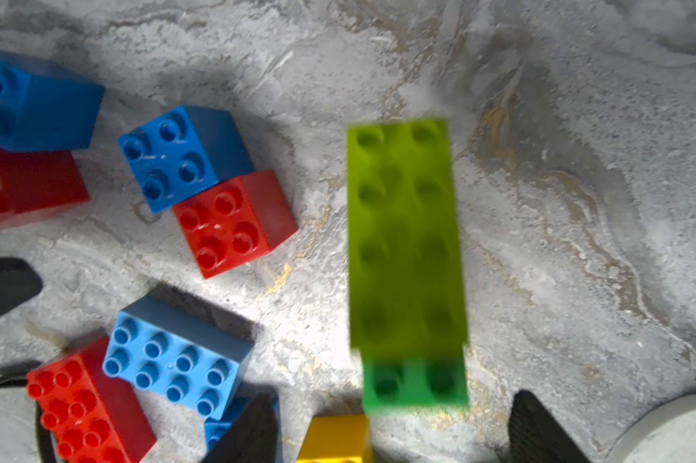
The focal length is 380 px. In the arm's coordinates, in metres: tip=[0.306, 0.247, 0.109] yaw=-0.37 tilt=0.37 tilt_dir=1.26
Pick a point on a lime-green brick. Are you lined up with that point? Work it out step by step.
Lime-green brick: at (407, 293)
Where the gripper would land: (399, 394)
Error right in the image ≈ 0.002 m
Error up in the image ≈ 0.025 m
Image right, in the arm's axes = (cos(yaw), sin(yaw)) = (cos(-0.37), sin(-0.37)) = (0.932, -0.362)
Image up, in the arm's axes = (-sin(yaw), cos(yaw)) = (0.362, 0.932)
Move = error right × image right + error up × image up = 0.002 × (0.932, -0.362) + 0.025 × (0.362, 0.932) = (0.011, 0.023) m
Goal = tip + move = (0.306, 0.247) + (0.011, 0.023) = (0.317, 0.270) m
Distance to move = √(0.011² + 0.023²) = 0.025 m
Lined up (within 0.02 m)? 0.025 ≥ 0.02, so no
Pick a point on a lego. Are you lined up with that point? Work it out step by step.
Lego: at (187, 154)
Where the gripper would land: (399, 394)
Error right in the image ≈ -0.085 m
Error up in the image ≈ 0.061 m
Image right, in the arm's axes = (cos(yaw), sin(yaw)) = (cos(-0.37), sin(-0.37)) = (0.932, -0.362)
Image up, in the arm's axes = (-sin(yaw), cos(yaw)) = (0.362, 0.932)
Move = error right × image right + error up × image up = -0.085 × (0.932, -0.362) + 0.061 × (0.362, 0.932) = (-0.057, 0.088) m
Goal = tip + move = (0.306, 0.247) + (-0.057, 0.088) = (0.249, 0.335) m
Distance to move = √((-0.057)² + 0.088²) = 0.105 m
Lined up (within 0.02 m)? 0.105 ≥ 0.02, so no
